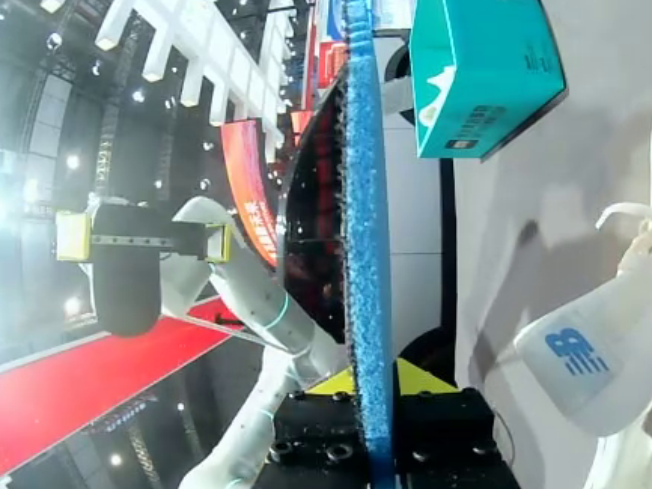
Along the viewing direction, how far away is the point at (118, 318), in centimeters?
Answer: approximately 23.5 cm
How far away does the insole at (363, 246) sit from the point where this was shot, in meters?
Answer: approximately 0.054 m
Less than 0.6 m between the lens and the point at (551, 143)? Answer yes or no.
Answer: yes
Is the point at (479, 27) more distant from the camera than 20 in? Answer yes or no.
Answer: no
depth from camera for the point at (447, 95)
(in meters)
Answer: approximately 0.332 m
